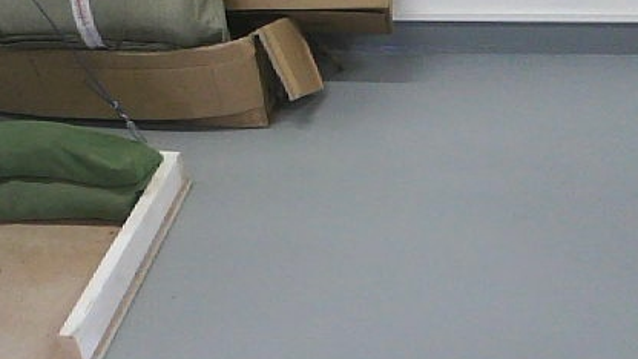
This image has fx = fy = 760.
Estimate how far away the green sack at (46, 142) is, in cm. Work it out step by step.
Real size ≈ 12.8 cm
Edges: (44, 176), (48, 121)
Apparent size = √((48 − 44)² + (176 − 121)²) = 55 px
Distance from the camera = focal length × real size ÷ apparent size = 760 × 12.8 ÷ 55 = 176.9 cm
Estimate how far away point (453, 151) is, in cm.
202.1
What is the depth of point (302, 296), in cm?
155.1
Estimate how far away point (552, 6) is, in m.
2.434
